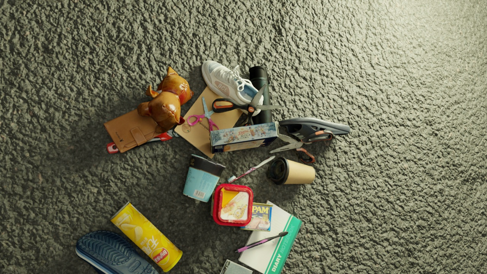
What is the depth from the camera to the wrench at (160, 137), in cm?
104.2
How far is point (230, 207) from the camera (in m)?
0.98
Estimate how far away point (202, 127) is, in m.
1.10
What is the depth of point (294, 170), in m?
1.10
